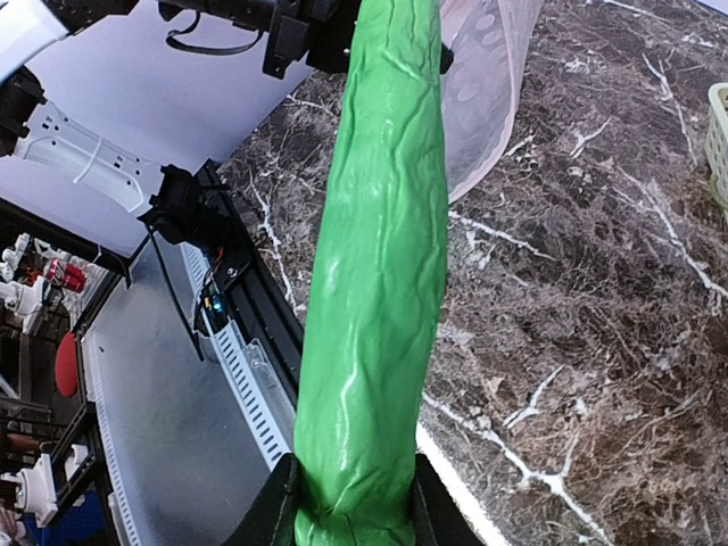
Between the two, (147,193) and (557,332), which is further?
(147,193)

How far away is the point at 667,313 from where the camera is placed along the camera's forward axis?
0.25 metres

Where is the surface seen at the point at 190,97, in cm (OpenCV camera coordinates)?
(-28.8, -31.2, 60.1)

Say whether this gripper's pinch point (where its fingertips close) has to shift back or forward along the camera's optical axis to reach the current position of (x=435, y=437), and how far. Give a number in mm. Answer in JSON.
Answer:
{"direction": "forward", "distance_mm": 230}

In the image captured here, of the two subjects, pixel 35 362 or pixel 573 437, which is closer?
pixel 573 437

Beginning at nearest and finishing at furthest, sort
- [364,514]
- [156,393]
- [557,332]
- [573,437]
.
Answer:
[364,514] < [573,437] < [557,332] < [156,393]

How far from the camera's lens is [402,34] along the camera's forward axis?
0.325 ft

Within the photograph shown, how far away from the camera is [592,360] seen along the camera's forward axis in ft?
0.91

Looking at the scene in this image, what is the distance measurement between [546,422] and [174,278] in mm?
586

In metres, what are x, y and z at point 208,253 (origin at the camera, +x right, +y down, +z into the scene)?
(-0.219, -0.031, 0.564)

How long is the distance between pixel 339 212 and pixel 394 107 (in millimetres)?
31

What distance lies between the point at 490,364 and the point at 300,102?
512 mm

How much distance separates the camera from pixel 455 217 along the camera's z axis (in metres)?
0.39

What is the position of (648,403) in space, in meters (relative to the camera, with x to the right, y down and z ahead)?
(0.239, 0.105, 0.240)

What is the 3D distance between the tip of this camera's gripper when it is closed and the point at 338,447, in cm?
2.3

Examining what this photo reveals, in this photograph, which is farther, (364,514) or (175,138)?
(175,138)

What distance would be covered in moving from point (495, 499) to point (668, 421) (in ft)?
0.52

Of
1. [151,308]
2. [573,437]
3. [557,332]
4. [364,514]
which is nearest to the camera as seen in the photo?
[364,514]

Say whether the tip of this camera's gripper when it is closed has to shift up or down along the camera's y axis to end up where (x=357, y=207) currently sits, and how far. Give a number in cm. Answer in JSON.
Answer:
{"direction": "up", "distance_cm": 6.7}

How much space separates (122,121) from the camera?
555 millimetres

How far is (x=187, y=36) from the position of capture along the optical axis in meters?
0.53

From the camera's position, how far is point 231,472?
1.379ft

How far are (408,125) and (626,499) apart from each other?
0.32 metres

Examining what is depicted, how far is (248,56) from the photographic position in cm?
60.9

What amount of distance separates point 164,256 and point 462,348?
0.56 meters

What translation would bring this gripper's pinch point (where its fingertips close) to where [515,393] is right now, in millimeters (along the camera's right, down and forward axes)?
(138, 50, 209)

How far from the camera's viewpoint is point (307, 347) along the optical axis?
0.297ft
